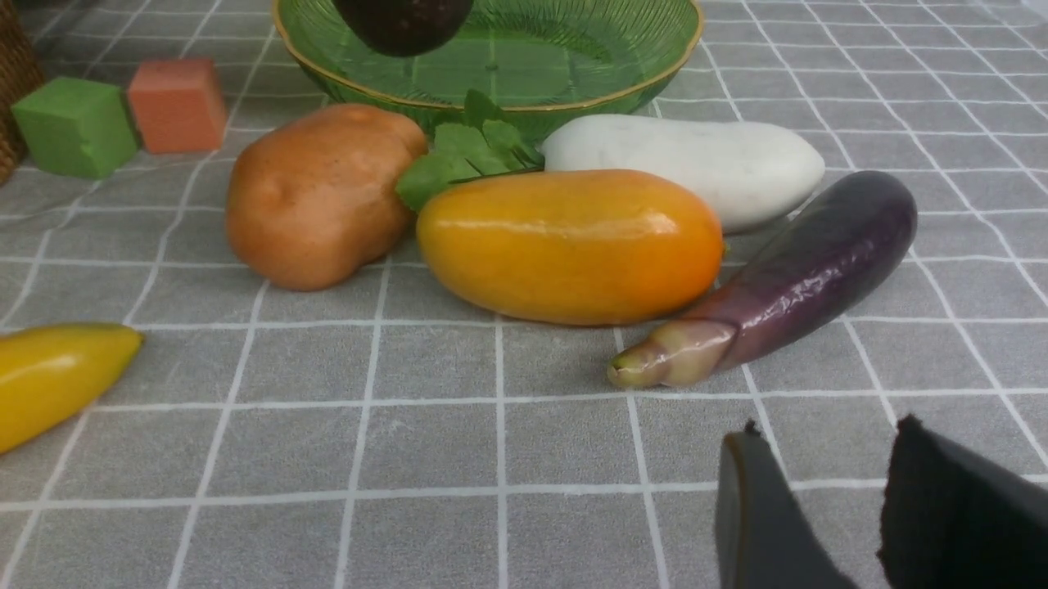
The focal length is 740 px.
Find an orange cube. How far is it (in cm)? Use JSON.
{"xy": [176, 101], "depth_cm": 36.7}
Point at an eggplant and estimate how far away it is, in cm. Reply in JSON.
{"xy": [831, 256], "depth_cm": 28.8}
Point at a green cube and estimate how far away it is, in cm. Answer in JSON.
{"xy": [74, 119], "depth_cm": 34.5}
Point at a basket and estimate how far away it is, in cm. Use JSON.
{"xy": [20, 66], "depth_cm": 37.9}
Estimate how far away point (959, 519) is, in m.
0.095
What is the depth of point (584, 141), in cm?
31.5
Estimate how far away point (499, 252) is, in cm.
26.6
